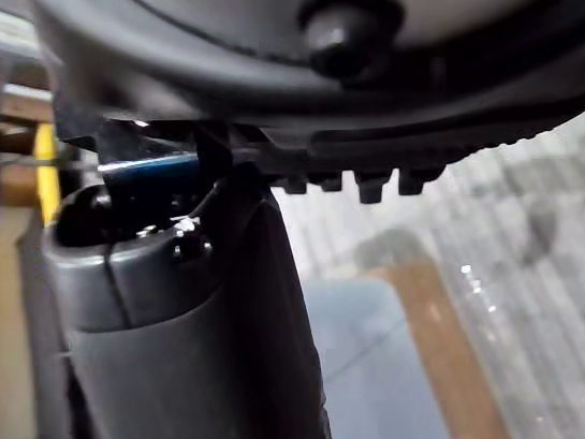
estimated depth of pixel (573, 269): 58.2 centimetres.
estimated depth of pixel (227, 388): 6.2 centimetres.
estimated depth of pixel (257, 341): 6.7 centimetres.
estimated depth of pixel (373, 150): 7.2 centimetres.
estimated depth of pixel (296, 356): 7.7 centimetres.
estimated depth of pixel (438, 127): 6.5 centimetres.
